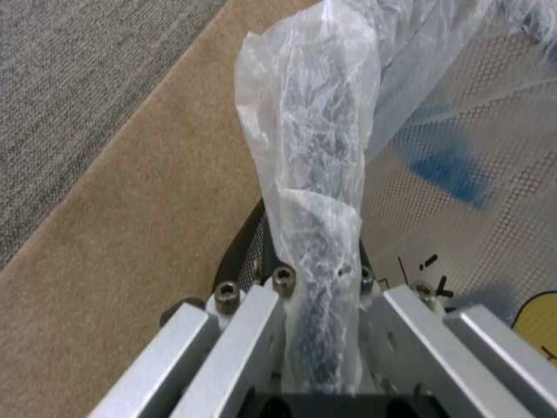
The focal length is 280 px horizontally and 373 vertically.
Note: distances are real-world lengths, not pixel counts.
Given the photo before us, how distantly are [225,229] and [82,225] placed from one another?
6.80 inches

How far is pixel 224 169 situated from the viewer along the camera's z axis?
0.423m

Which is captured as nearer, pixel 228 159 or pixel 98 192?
pixel 98 192

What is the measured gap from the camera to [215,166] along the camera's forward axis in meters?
0.420

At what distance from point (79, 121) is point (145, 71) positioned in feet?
0.360

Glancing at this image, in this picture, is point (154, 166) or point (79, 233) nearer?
point (79, 233)

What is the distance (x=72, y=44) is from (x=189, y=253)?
294mm

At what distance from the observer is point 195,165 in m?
0.410

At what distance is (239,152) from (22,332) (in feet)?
0.989

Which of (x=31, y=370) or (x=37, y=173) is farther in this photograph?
(x=37, y=173)

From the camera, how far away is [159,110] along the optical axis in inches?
16.41

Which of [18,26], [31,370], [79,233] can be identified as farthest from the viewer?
[18,26]

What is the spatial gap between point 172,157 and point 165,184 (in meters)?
0.034

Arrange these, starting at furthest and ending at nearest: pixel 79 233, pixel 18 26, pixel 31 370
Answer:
pixel 18 26
pixel 79 233
pixel 31 370

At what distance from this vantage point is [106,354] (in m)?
0.308

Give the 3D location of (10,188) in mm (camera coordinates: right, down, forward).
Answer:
(-315, -22, 327)

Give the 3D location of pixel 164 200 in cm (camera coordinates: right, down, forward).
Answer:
(-15.5, -1.3, 38.0)

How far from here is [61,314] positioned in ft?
1.001

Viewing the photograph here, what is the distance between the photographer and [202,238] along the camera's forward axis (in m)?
0.382

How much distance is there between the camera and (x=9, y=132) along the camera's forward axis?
34.5cm

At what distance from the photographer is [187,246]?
1.220ft

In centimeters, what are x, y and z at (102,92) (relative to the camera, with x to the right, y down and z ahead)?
(-25.3, -12.9, 40.1)

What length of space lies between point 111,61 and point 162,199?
18.9cm
